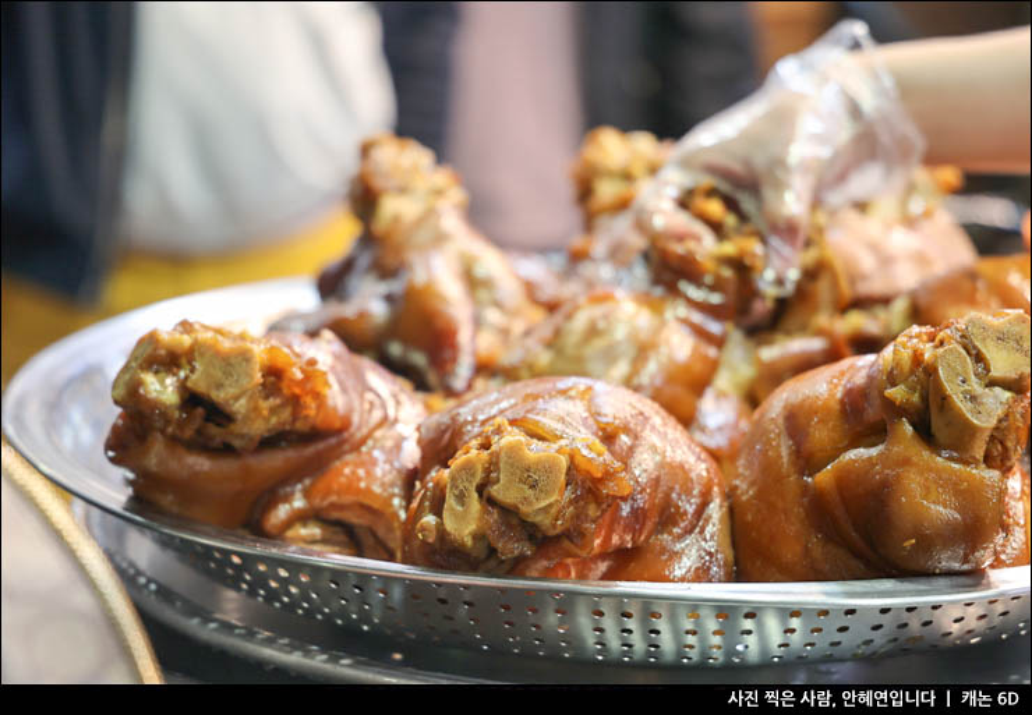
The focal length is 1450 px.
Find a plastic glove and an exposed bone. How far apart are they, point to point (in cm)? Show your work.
Plastic glove: at (794, 151), depth ≈ 81.8 cm
Exposed bone: at (962, 404), depth ≈ 53.9 cm
Difference across the image ≈ 13.4 cm
Depth difference = 81.8 - 53.9 = 27.9 cm
Distance = sqrt(difference across the image^2 + depth difference^2) = sqrt(13.4^2 + 27.9^2) = 31.0 cm
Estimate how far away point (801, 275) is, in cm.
78.8
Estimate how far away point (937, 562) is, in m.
0.574
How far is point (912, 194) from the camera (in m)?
0.880
